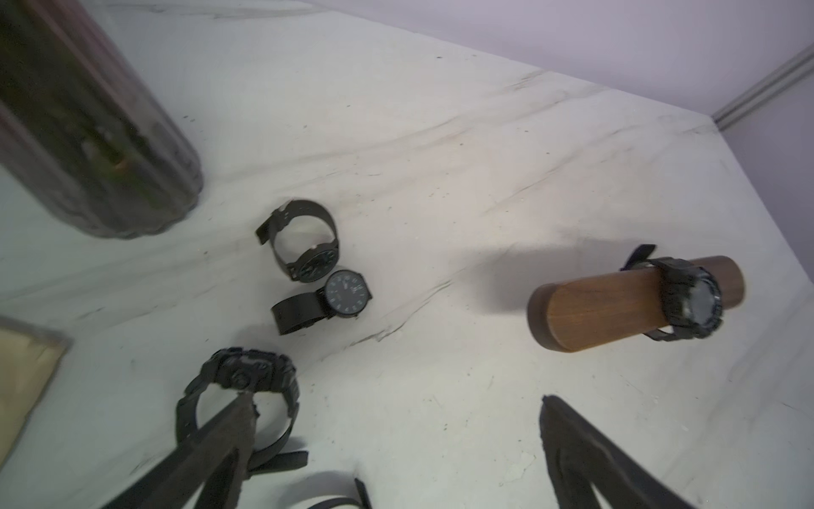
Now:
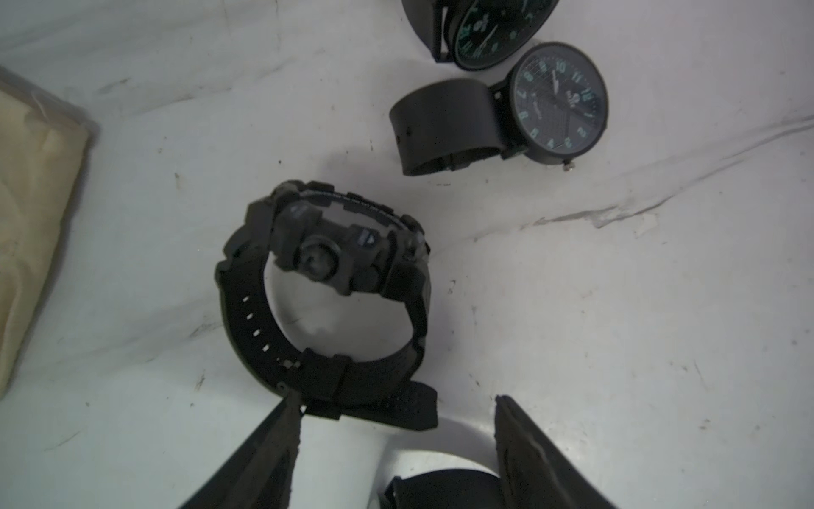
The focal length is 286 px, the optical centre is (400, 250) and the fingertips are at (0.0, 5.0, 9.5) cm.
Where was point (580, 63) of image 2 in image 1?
[354, 275]
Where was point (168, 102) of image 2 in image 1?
[132, 317]
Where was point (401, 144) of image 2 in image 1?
[277, 322]
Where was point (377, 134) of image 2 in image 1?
[265, 317]
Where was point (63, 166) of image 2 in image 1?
[44, 370]
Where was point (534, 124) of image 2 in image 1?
[338, 303]
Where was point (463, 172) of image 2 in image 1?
[311, 327]
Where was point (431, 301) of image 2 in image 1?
[301, 399]
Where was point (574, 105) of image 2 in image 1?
[354, 292]
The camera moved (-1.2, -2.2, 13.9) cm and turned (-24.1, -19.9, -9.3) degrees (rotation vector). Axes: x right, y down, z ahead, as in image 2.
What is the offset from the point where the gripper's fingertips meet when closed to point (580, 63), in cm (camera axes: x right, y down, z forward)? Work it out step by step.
In image 1: (354, 275)
Lens distortion: small
Without the rotation = (354, 275) rotated by (24.1, 19.9, 9.3) degrees = (463, 150)
Disparity in x = 463 - 580 = -117 px
Pixels from centre = 463 - 400 = 63 px
Depth = (focal length * move right - pixels from centre * move ahead) / disparity = (286 * (-1.2) - 63 * 13.9) / (-117) = (-343.2 - 875.7) / (-117) = -1218.9 / (-117) = 10.4 cm
Right of the camera ~ 6.6 cm
Down from the camera ~ -6.4 cm
Offset = (right, down, depth) - fingertips = (6.6, -6.4, 10.4) - (0.0, 5.0, 9.5) = (6.6, -11.4, 0.9) cm
Between the fingers? no
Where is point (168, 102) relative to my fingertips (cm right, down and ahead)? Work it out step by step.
In image 1: (132, 317)
Lens distortion: small
Without the rotation = (132, 317) rotated by (24.1, 19.9, 9.3) degrees = (278, 164)
Disparity in x = 278 - 168 = 110 px
Pixels from centre = 278 - 400 = -122 px
Depth = (focal length * move right - pixels from centre * move ahead) / disparity = (286 * (-1.2) - (-122) * 13.9) / 110 = (-343.2 - (-1695.8)) / 110 = 1352.6 / 110 = 12.3 cm
Right of the camera ~ -9.9 cm
Down from the camera ~ -6.0 cm
Offset = (right, down, depth) - fingertips = (-9.9, -6.0, 12.3) - (0.0, 5.0, 9.5) = (-9.9, -11.0, 2.8) cm
Between the fingers? no
